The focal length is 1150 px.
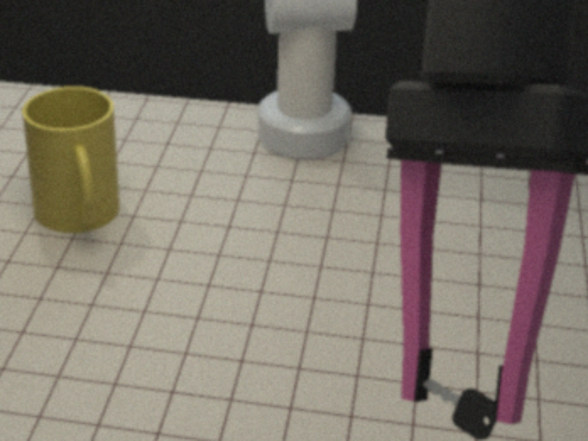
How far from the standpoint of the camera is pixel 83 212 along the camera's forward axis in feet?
3.04

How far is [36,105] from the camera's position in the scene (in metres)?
0.97

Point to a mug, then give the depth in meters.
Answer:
[71,159], 0.933 meters

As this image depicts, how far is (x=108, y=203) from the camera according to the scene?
0.98 meters

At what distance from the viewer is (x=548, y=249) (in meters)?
0.56
